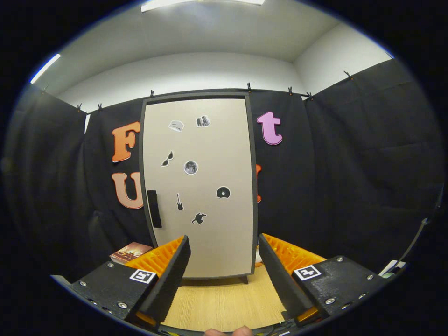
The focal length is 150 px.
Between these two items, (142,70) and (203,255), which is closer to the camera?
(203,255)

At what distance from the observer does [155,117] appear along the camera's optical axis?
1.236ft

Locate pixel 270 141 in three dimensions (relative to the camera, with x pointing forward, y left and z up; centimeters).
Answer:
(103.8, -32.9, 21.7)

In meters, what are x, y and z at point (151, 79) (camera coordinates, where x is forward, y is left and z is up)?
(1.020, 0.635, 0.899)

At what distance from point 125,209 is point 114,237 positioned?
32.0 centimetres

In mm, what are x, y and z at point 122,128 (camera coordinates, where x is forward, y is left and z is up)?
(881, 720, 334)

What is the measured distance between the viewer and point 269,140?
3.406ft

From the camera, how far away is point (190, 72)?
3.576ft

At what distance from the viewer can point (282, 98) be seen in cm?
107.1

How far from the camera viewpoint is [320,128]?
3.112ft

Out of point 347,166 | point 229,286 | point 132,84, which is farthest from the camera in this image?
point 132,84

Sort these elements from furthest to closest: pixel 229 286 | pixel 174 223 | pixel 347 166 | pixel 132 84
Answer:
pixel 132 84 > pixel 347 166 > pixel 229 286 > pixel 174 223

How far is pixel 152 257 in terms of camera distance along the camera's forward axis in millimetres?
94

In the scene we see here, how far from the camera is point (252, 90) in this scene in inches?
41.34

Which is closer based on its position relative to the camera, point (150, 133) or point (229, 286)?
point (150, 133)

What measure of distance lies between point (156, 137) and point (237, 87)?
3.468 ft

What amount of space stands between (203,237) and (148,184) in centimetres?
22.0

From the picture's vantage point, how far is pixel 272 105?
106.0cm

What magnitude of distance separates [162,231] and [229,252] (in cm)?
20.4

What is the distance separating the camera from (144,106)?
37.6 cm

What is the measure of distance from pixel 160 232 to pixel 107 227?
2.945 ft

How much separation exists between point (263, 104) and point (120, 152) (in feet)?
3.65

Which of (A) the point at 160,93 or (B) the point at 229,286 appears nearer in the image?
(B) the point at 229,286
